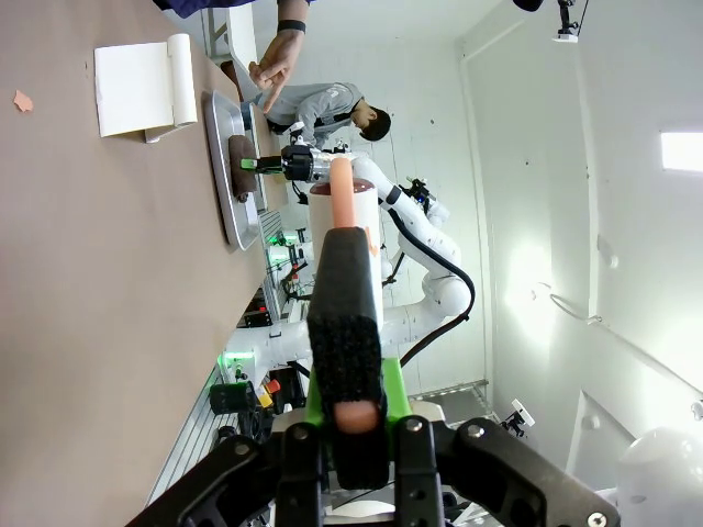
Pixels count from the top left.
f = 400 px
Q1. quick check: the point at x=497, y=281 or the point at x=627, y=321 closer to cam?
A1. The point at x=627, y=321.

Q2. What's the distance between the point at x=476, y=130 and the point at x=577, y=149 in cm?
A2. 162 cm.

Q3. How much farther than the point at x=187, y=64 is the point at x=204, y=269 from the camera in cm?
A3. 29 cm.

